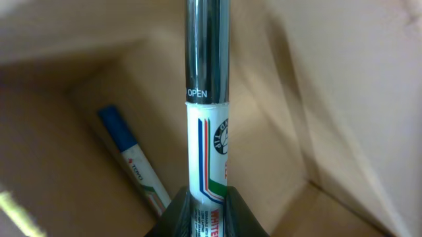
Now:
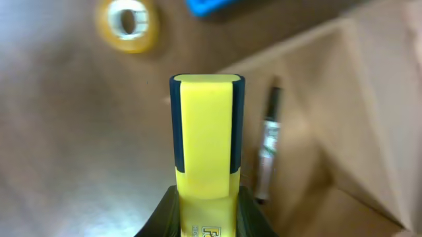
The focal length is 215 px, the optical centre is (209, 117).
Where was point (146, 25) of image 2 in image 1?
out of view
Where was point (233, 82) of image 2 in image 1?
moved
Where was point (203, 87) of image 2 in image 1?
moved
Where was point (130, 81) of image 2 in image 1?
out of view
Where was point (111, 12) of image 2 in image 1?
out of view
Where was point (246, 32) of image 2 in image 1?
out of view
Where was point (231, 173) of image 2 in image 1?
moved
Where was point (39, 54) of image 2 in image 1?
out of view
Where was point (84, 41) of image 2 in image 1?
out of view
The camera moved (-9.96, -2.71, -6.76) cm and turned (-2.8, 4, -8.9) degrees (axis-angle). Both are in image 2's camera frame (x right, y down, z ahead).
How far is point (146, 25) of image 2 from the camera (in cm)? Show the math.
Match in image 1: out of view, so can't triangulate
Depth by eye ≈ 21.1 cm
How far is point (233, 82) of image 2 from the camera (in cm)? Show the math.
Match in image 1: it moved, so can't triangulate
Depth by eye ≈ 6.7 cm
